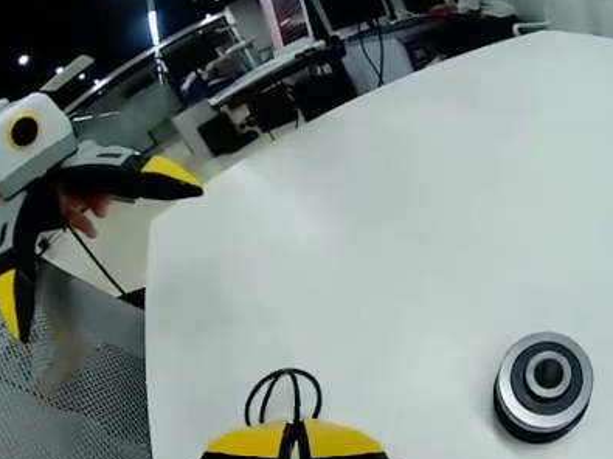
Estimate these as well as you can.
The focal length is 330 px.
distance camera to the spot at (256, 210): 344 mm
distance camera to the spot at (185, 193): 208 mm
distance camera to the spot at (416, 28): 1615 mm
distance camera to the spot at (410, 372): 136 mm
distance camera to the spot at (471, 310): 148 mm
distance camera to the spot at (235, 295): 239 mm
